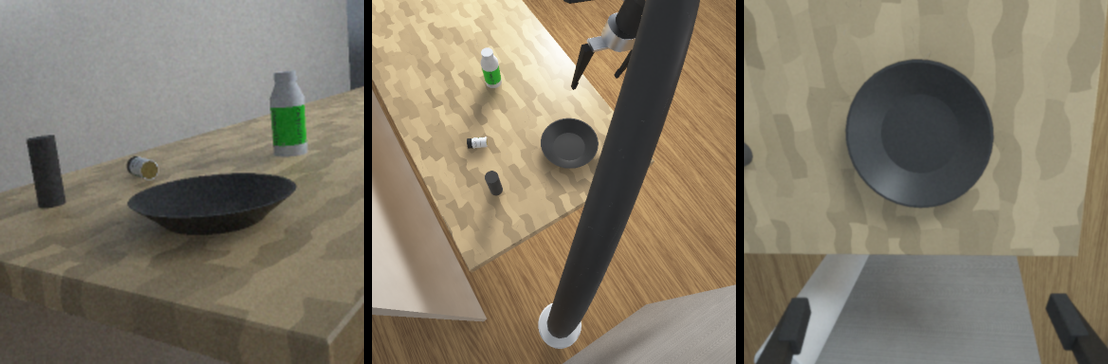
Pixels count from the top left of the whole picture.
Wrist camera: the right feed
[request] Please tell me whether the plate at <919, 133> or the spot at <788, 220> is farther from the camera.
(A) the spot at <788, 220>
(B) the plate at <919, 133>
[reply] A
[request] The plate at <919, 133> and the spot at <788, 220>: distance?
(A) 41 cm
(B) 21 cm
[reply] B
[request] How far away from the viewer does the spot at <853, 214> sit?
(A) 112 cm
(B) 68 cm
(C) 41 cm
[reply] C
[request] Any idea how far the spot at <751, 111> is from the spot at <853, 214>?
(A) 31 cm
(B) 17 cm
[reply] B
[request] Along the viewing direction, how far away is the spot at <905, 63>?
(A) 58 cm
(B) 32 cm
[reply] B
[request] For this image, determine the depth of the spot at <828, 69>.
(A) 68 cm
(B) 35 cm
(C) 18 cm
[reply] B
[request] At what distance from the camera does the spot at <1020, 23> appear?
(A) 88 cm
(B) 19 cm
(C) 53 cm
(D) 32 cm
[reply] D
